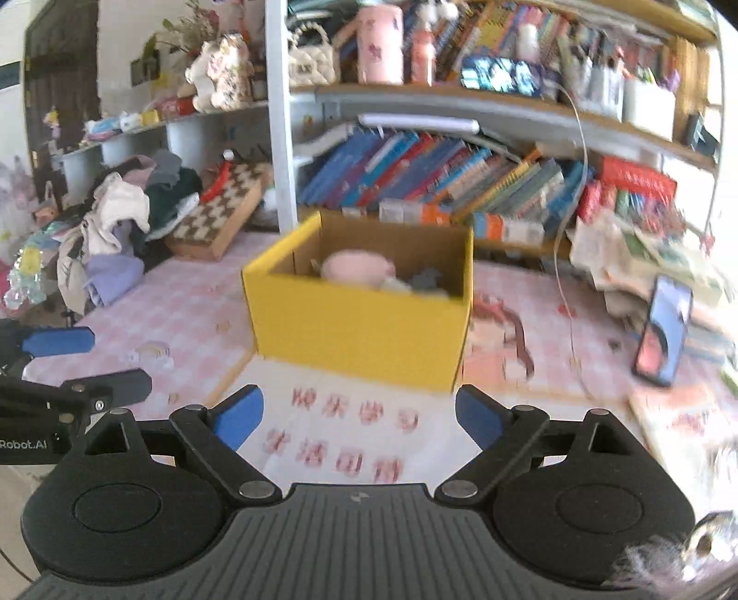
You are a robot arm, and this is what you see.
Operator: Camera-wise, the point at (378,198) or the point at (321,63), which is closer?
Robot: The point at (321,63).
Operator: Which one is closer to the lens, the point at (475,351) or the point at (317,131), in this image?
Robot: The point at (475,351).
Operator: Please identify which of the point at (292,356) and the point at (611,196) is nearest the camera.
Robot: The point at (292,356).
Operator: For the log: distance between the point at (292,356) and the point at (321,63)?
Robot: 555 millimeters.
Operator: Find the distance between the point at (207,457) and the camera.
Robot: 63 millimeters.
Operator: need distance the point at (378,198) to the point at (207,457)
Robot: 726 millimeters.
